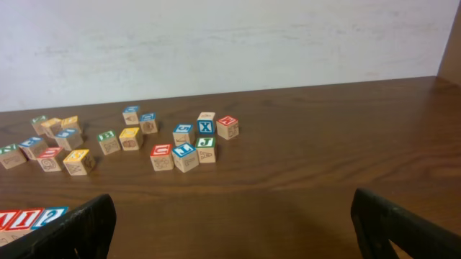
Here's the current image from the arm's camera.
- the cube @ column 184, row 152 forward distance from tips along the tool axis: 23.7cm
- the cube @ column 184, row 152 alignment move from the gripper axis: left 6.8cm / down 11.0cm
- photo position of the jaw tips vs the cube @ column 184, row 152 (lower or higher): lower
